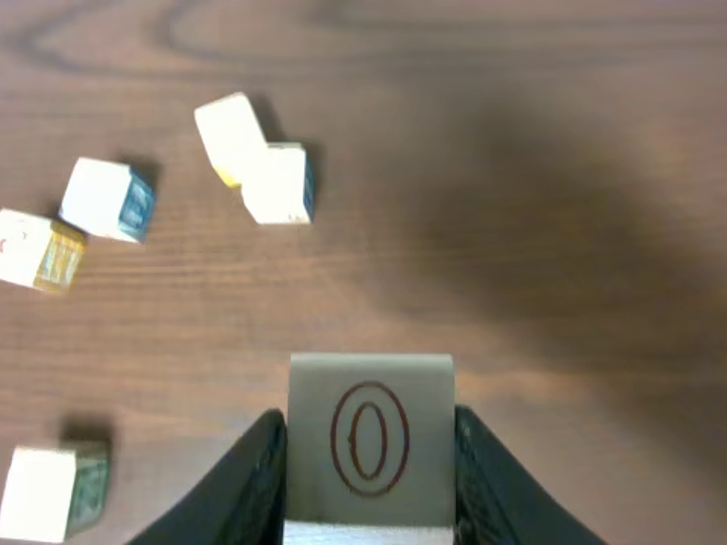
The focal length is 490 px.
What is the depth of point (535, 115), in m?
0.28
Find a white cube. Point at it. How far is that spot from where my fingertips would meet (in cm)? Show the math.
Where the fingertips would meet: at (358, 450), depth ~ 9.5 cm
White cube: at (277, 186), depth ~ 24.7 cm
Forward = object depth - fingertip depth = 24.7 - 9.5 = 15.2 cm
Right of the fingertips ~ -4.0 cm
Down from the fingertips ~ -7.7 cm
Straight-line distance = sqrt(forward**2 + right**2 + down**2) = sqrt(15.2**2 + (-4.0)**2 + (-7.7)**2) = 17.5 cm
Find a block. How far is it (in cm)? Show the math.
Pixel: (109, 197)
Opposite edges: (98, 235), (120, 164)
Size in pixels = sqrt((120 - 98)**2 + (235 - 164)**2) = 74 px
True size ~ 3.9 cm
Distance = focal length * true size / size in pixels = 490 * 3.9 / 74 = 25.8 cm
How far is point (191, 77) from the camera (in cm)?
30.0
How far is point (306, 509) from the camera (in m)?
0.08
